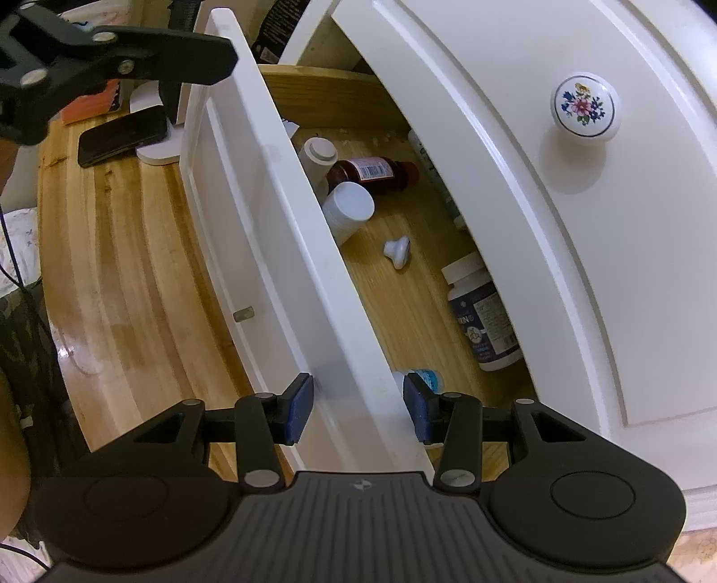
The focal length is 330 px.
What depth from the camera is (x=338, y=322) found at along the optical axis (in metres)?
0.115

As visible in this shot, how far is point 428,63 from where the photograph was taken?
15.3 centimetres

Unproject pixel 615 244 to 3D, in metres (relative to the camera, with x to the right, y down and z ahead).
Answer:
(0.113, -0.026, 0.113)

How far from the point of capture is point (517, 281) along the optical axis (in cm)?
16.0

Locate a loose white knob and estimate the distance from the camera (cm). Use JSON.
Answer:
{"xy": [398, 250], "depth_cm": 28.6}

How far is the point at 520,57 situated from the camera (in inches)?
4.45

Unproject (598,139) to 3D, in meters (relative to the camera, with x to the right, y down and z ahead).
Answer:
(0.101, -0.070, 0.101)

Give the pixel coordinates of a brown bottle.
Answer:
[372,173]

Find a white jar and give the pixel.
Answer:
(347, 211)

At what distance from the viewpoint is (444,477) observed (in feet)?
0.190

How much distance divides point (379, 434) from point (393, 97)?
18.9 centimetres

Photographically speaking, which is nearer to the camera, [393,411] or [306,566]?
[306,566]

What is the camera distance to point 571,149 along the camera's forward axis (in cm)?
11.5

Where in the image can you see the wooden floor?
(117, 269)

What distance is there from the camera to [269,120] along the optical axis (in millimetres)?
126

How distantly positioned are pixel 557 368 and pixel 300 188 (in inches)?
6.08

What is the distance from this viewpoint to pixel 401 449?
110mm

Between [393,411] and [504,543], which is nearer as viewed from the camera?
[504,543]

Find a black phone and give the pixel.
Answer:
(121, 135)

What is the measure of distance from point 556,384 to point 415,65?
0.201 meters

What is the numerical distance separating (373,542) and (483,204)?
0.534 ft

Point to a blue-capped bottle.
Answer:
(432,380)
